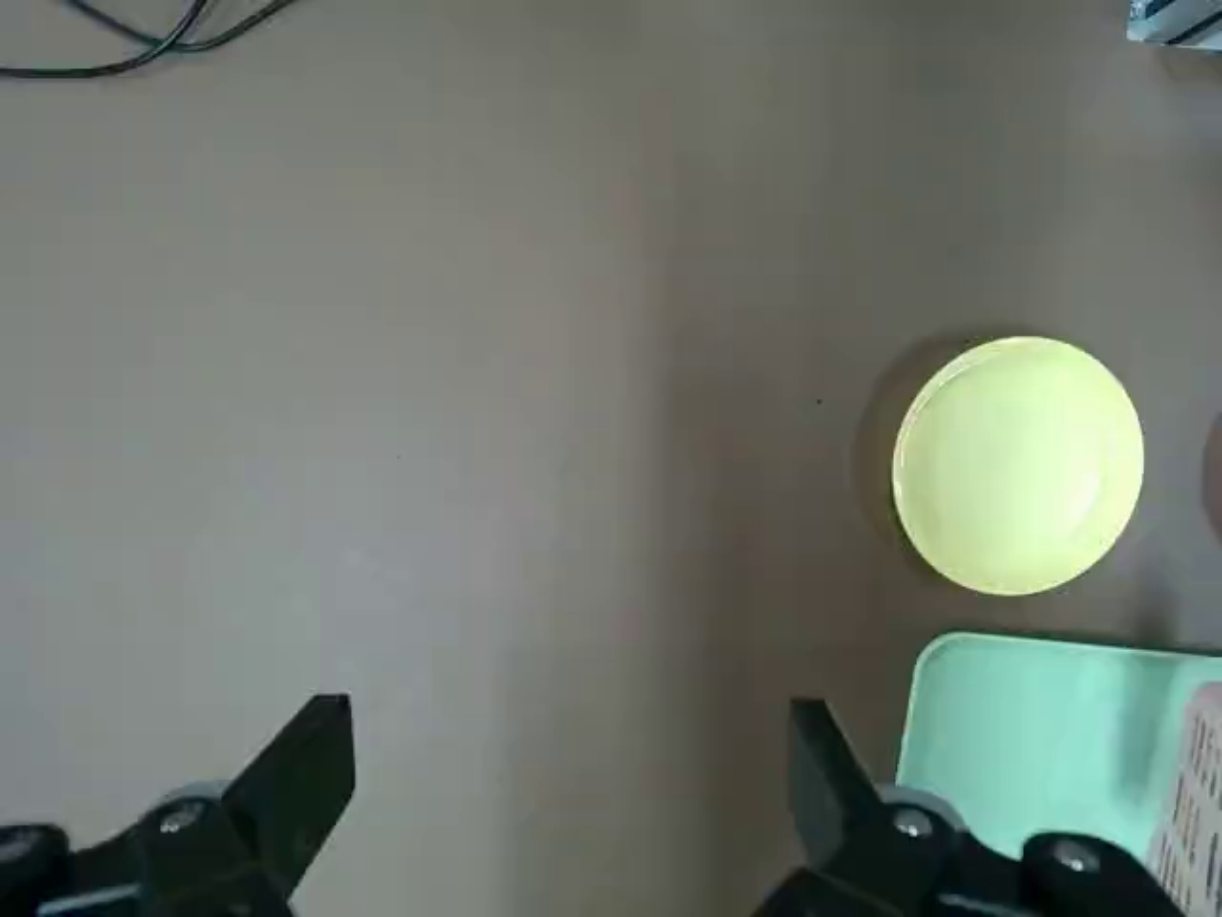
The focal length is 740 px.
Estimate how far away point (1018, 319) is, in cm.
53.1
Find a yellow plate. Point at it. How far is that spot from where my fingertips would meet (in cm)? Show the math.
Where the fingertips would meet: at (575, 709), depth ≈ 15.6 cm
Yellow plate: at (1020, 457), depth ≈ 53.8 cm
Ahead = object depth - fingertip depth = 53.8 - 15.6 = 38.2 cm
Right of the fingertips ≈ 30.5 cm
Down from the fingertips ≈ -5.9 cm
Straight-line distance = √(ahead² + right² + down²) = √(38.2² + 30.5² + (-5.9)²) = 49.2 cm
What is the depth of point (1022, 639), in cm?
55.0
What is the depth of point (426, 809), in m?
0.547
